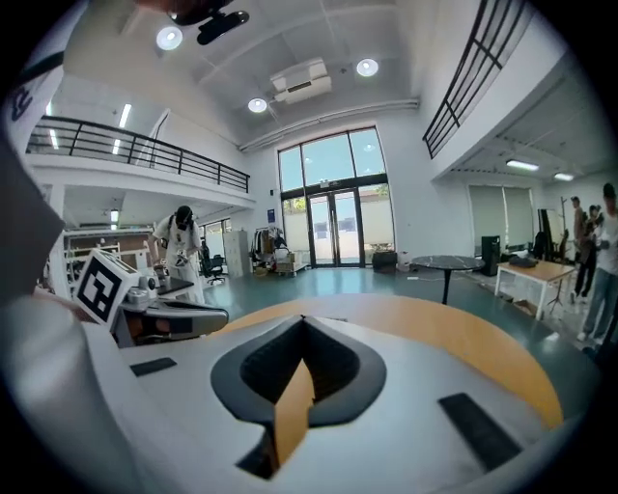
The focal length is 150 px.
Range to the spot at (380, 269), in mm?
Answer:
about 3399 mm
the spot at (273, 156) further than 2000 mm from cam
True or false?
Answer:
true
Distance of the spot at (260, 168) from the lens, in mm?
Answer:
about 4656 mm
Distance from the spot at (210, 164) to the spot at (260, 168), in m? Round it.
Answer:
about 1.69 m
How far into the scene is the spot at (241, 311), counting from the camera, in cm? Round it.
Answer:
about 223 cm
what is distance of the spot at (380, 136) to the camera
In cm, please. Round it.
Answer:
about 319 cm
